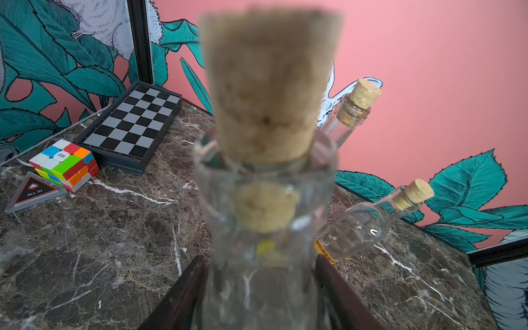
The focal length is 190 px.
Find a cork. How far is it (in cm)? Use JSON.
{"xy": [418, 190], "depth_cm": 20.6}
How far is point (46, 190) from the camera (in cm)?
32.1
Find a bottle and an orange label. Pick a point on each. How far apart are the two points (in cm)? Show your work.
Bottle: at (349, 234), depth ≈ 27.0 cm
Orange label: at (319, 248), depth ≈ 31.9 cm
Difference across the image ≈ 4.9 cm
Depth difference = 31.9 − 27.0 = 4.9 cm
Straight-line distance = √(difference across the image² + depth difference²) = √(4.9² + 4.9²) = 6.9 cm
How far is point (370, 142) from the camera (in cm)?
50.5
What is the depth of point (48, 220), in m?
0.304
